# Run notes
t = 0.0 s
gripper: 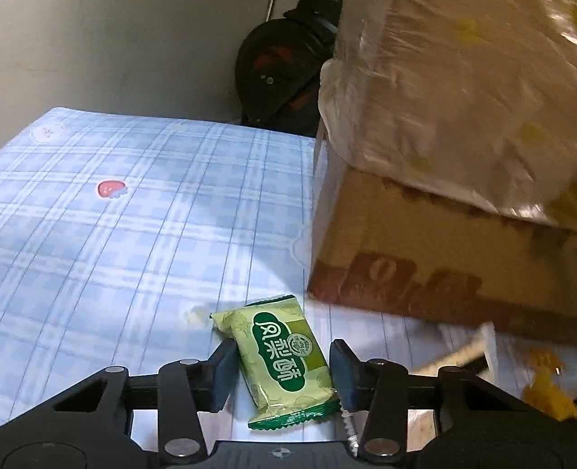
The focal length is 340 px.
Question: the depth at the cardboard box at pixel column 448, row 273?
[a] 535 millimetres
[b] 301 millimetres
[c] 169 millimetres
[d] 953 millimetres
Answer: [c]

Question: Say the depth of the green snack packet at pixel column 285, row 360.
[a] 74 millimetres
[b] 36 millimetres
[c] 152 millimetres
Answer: [c]

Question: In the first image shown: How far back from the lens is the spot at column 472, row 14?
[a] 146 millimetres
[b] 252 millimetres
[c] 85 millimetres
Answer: [c]

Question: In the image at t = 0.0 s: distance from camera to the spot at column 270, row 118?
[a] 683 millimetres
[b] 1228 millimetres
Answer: [b]

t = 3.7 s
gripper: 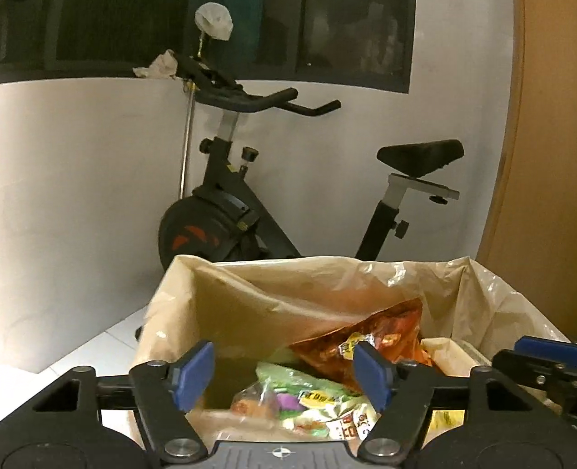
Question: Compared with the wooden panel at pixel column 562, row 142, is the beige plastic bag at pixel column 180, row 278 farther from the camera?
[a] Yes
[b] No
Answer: [b]

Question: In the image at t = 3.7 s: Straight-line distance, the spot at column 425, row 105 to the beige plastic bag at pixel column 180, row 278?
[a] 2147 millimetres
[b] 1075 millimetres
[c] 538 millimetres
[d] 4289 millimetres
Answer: [b]

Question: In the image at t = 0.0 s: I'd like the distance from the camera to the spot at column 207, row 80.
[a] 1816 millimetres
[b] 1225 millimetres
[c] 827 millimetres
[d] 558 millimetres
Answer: [b]

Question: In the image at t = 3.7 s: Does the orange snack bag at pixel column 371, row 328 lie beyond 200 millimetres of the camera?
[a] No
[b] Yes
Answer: [b]

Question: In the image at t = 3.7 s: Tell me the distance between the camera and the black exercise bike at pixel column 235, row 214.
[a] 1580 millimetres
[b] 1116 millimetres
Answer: [b]

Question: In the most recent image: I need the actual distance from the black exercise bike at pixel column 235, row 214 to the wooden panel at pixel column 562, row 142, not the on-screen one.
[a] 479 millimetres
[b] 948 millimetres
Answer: [b]

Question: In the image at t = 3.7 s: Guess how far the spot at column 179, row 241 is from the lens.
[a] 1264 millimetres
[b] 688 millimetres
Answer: [a]

